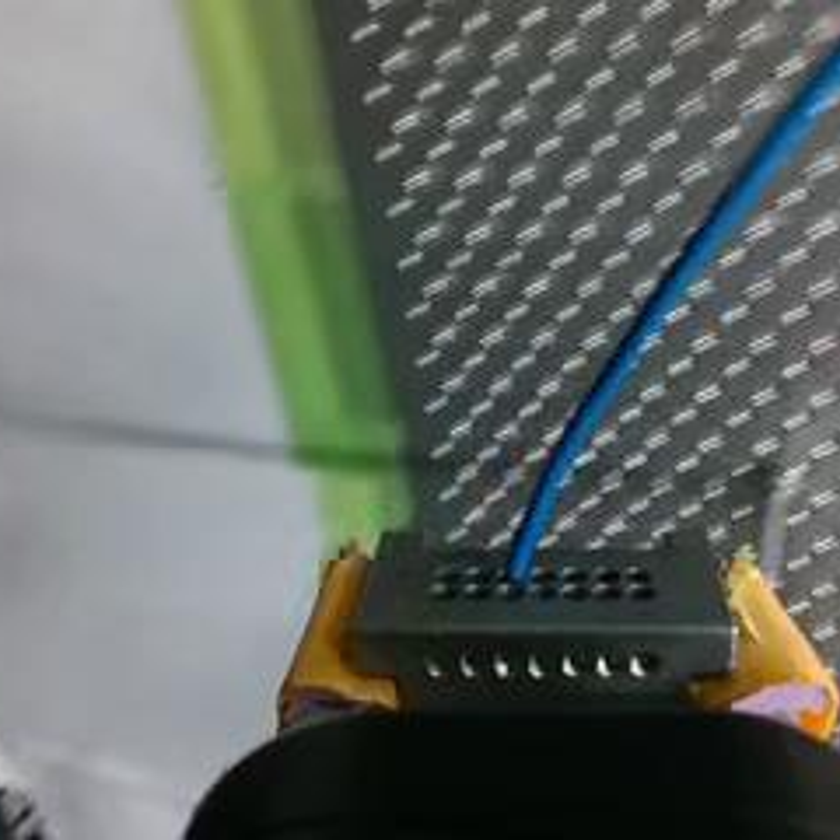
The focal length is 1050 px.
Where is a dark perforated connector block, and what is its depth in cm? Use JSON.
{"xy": [600, 635], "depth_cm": 12.1}
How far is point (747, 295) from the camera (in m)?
0.36
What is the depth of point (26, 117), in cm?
41.8
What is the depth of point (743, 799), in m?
0.08
